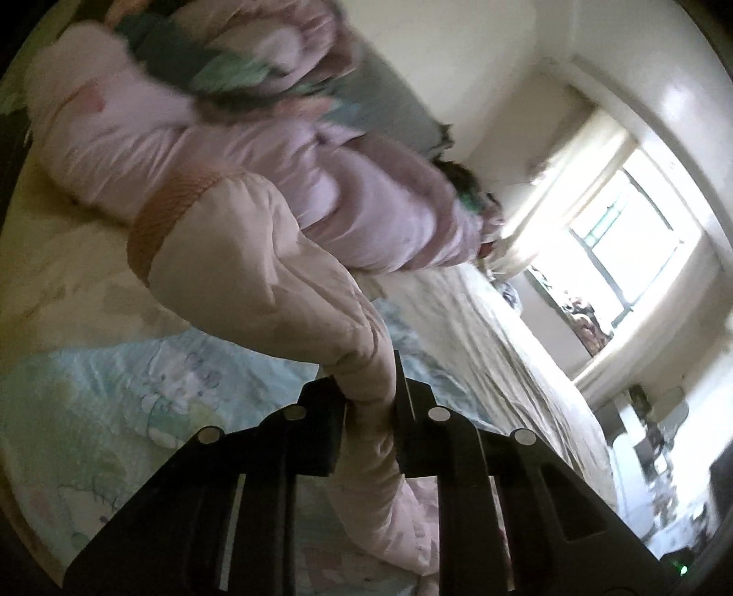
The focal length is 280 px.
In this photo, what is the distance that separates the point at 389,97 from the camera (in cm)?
112.5

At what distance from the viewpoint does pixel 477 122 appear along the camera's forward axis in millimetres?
2139

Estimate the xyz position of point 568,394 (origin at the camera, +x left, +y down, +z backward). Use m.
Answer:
(-1.037, 0.522, -1.107)

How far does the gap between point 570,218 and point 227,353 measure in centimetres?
272.1

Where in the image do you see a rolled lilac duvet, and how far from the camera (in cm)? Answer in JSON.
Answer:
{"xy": [237, 151], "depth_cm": 31.0}

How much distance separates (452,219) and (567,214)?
204.0 centimetres

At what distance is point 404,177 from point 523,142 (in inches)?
96.86

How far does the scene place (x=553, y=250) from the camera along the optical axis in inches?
107.04

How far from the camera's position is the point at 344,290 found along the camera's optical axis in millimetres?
82

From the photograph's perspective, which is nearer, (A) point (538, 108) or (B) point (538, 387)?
(B) point (538, 387)

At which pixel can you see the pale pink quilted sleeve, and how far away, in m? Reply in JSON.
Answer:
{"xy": [255, 269], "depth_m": 0.065}

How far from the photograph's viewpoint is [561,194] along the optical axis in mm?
1973

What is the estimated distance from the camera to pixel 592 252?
2504 millimetres

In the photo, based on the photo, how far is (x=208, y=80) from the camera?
0.246 metres

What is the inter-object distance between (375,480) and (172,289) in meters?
0.100

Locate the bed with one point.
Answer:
[91, 404]

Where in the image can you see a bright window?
(637, 239)

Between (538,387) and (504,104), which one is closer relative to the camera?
(538,387)

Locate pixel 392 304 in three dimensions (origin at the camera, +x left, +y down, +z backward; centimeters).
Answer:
(-5.8, 2.6, -62.9)

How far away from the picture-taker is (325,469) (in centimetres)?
6.1

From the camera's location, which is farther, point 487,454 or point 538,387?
point 538,387
